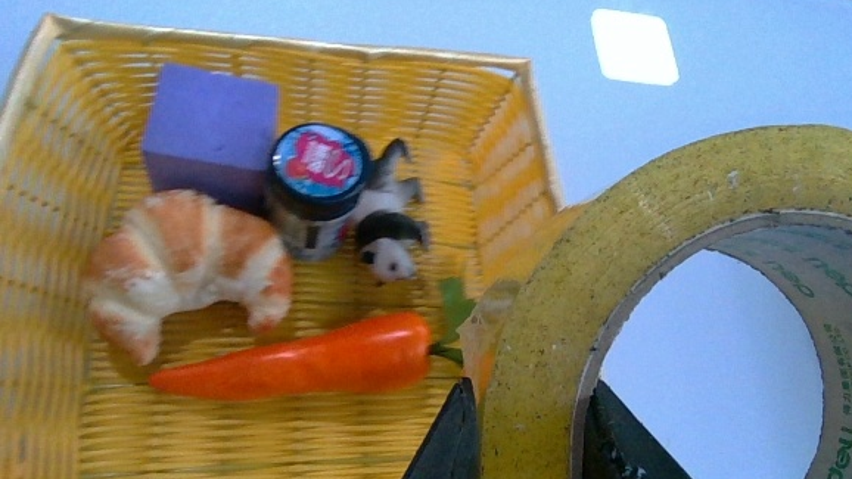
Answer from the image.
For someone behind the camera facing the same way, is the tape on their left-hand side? no
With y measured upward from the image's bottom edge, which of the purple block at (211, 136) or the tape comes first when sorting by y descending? the purple block
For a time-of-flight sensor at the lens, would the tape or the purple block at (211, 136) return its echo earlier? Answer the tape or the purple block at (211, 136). the tape
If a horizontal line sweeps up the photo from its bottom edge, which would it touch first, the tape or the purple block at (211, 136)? the tape
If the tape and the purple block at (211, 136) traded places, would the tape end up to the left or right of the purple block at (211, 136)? left
